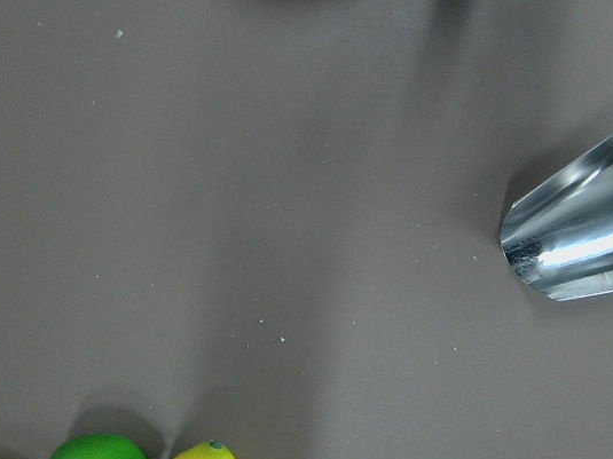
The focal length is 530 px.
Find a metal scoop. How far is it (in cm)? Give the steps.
Position in the image: (596, 231)
Edge pixels: (585, 153), (612, 291)
Size in pixels = √((612 − 585)² + (291 − 153)²) = 141 px
Actual size ≈ 8.8 cm
Distance from the camera = focal length × actual size / size in pixels = 530 × 8.8 / 141 = 33.1 cm
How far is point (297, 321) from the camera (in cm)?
36.6
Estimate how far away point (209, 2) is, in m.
0.371
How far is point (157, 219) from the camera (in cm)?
37.5
